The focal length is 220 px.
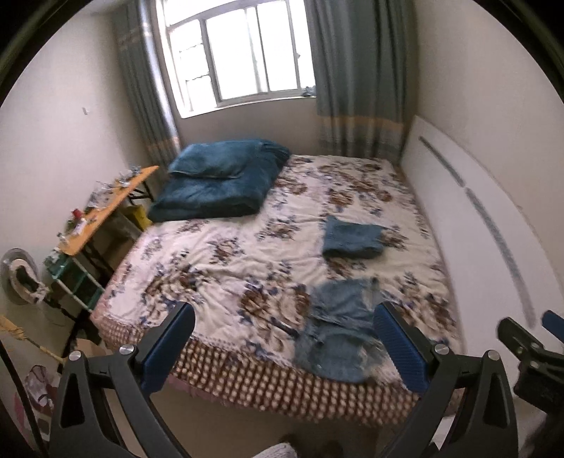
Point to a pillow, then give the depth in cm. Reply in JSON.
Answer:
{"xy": [214, 160], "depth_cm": 149.3}

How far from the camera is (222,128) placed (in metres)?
2.026

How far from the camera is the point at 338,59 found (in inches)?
51.03

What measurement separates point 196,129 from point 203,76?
653 mm

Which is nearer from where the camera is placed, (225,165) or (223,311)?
(223,311)

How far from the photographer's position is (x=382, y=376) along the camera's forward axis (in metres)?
0.619

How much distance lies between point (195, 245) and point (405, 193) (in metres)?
1.484

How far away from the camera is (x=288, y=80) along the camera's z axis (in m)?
1.713

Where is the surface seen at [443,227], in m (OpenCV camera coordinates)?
(0.898, -0.062, 0.979)

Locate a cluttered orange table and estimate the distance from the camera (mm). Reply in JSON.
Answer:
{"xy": [108, 210], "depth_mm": 1316}

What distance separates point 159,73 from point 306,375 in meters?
2.865

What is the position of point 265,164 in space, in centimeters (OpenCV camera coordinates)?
(-13.8, -55.5, 155.4)

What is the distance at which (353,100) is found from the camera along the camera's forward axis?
1.523 meters

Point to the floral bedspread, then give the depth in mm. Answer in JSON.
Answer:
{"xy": [219, 247], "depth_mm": 1188}

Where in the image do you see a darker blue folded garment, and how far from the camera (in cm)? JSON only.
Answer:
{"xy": [353, 238], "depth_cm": 106.3}

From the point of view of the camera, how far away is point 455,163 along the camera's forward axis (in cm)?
87.5

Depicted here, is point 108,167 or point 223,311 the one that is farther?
point 108,167

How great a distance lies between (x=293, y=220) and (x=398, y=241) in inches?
24.98

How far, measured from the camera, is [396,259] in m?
1.017

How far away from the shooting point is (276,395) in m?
0.613
